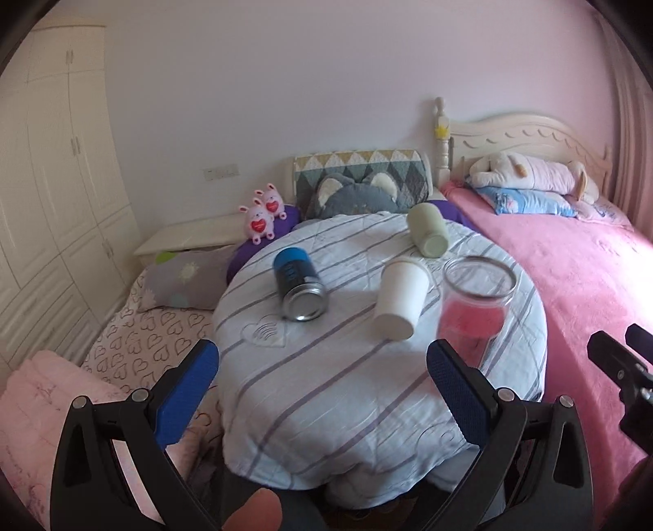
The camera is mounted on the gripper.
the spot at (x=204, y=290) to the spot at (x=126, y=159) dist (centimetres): 136.7
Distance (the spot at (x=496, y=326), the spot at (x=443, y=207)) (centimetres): 95.9
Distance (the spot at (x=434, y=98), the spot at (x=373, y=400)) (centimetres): 142.3
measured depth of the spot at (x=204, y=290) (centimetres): 103.5
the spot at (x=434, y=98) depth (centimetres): 101.8
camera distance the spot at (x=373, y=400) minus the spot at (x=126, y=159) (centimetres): -111.6
